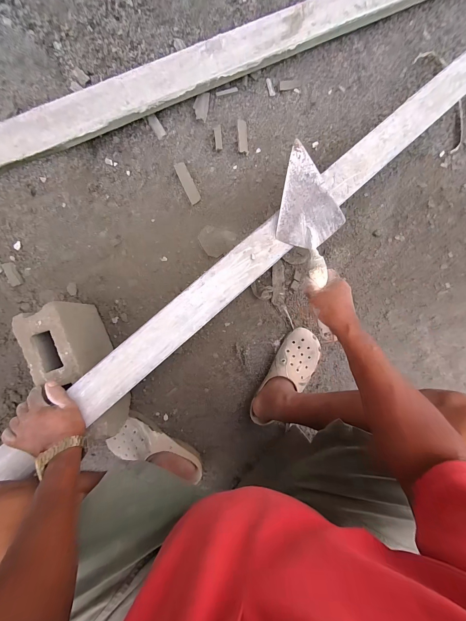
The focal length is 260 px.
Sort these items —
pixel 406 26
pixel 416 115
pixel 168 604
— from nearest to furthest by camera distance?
1. pixel 168 604
2. pixel 416 115
3. pixel 406 26

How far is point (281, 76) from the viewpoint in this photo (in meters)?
0.716

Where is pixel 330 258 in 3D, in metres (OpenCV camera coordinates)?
(0.282, -0.151, 0.745)

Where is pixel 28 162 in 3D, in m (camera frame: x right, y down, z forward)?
(-0.491, -0.355, 0.614)

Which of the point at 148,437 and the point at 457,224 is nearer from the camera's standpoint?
the point at 148,437

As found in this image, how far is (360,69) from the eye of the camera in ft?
2.477

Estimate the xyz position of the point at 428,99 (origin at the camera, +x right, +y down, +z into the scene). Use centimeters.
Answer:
(45.0, -48.6, 59.0)

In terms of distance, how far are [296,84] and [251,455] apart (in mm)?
1052

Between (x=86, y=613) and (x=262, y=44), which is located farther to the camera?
(x=262, y=44)

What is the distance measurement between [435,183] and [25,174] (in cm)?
112.7

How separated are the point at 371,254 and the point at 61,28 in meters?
0.971

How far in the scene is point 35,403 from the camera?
450mm

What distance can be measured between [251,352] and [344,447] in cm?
33.1

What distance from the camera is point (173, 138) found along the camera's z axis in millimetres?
683

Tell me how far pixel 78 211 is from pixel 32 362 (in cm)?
38.4

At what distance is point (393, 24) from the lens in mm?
751

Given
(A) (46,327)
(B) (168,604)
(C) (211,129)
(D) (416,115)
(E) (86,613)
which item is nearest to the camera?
(B) (168,604)

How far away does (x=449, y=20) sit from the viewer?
779mm

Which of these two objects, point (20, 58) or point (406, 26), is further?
point (406, 26)

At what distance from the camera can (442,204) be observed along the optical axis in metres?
0.770

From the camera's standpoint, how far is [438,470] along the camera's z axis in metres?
0.277

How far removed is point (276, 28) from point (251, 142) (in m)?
0.245

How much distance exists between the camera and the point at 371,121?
76.5cm
